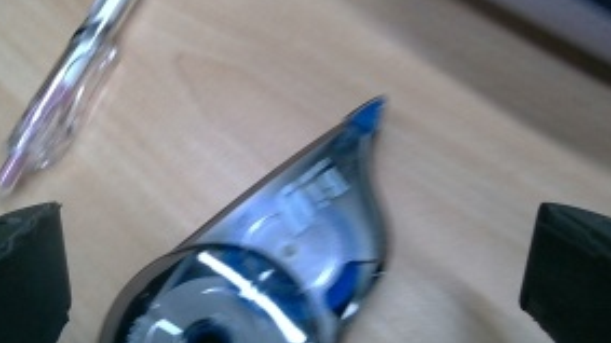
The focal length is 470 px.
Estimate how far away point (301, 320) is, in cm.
9.7
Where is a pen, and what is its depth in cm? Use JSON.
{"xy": [46, 130], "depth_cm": 14.0}
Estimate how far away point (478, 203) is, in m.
0.122
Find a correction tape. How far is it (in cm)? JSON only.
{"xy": [229, 316], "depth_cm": 9.7}
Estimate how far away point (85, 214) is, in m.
0.132
